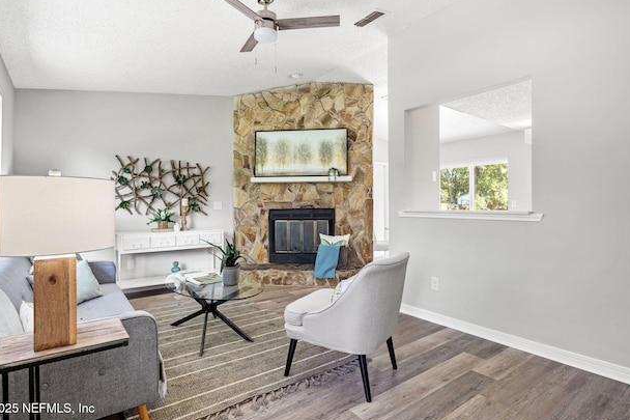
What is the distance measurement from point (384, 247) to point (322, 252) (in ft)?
5.17

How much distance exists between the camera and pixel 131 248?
4.59 meters

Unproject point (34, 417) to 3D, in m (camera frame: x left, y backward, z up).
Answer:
(1.01, -1.28, -0.75)

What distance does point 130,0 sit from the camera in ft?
9.18

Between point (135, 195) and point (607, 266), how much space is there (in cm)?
517

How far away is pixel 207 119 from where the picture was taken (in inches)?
213

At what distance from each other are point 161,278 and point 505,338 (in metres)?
4.24

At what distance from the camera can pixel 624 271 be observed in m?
2.21

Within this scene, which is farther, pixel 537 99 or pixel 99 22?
pixel 99 22

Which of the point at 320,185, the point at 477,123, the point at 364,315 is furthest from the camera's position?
the point at 477,123

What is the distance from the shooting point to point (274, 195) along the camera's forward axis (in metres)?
5.25

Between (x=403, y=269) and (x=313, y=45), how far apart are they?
265 cm

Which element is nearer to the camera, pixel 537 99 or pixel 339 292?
pixel 339 292

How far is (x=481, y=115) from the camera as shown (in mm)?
5644

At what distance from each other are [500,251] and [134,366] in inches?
102

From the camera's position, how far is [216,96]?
5.42 meters

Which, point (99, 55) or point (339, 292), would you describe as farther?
point (99, 55)

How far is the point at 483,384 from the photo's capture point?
218 cm

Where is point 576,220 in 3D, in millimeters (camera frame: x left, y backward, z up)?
(-1741, -2397, -69)

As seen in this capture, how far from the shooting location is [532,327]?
2629mm

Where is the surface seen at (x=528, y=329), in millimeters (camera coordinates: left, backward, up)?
(-1568, -2645, -874)

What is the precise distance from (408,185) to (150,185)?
3596mm

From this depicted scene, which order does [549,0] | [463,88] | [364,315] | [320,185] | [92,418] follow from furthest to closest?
[320,185]
[463,88]
[549,0]
[364,315]
[92,418]
